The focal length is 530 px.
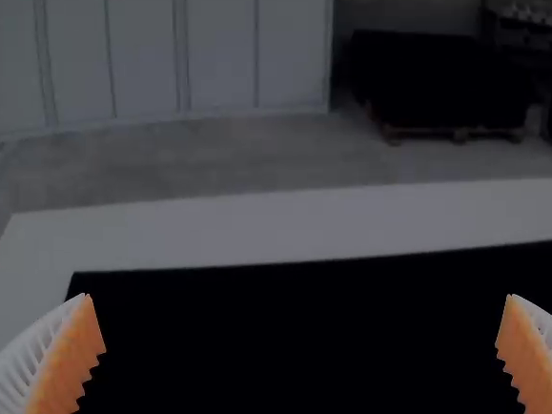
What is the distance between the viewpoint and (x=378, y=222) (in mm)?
1018

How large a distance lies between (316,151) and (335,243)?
2251mm

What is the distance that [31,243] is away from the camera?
3.119ft

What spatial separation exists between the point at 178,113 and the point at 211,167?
695 mm

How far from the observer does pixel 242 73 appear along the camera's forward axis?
3.382 meters

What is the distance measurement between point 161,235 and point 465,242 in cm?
58.2

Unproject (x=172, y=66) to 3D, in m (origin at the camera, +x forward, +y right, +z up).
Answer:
(3.297, -0.694, 0.930)

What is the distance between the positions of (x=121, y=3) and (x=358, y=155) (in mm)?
1820

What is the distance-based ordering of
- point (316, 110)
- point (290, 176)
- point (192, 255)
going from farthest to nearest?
point (316, 110) → point (290, 176) → point (192, 255)

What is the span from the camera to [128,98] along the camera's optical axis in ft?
11.097

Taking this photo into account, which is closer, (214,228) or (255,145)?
(214,228)

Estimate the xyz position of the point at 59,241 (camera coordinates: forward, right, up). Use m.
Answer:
(0.958, -0.432, -0.066)

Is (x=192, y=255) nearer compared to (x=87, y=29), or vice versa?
(x=192, y=255)

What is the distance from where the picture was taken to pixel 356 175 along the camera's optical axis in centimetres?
291.8

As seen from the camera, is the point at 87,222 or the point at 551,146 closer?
the point at 87,222

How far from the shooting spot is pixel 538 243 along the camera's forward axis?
932mm

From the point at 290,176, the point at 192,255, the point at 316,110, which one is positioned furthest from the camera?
the point at 316,110

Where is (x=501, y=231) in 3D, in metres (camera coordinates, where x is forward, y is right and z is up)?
(0.989, 0.459, -0.047)

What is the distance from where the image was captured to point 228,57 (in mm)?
3310

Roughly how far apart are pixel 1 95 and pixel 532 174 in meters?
3.665

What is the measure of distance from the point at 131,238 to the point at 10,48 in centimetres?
286.5

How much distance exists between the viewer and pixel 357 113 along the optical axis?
3694mm

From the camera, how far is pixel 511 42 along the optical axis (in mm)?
3558
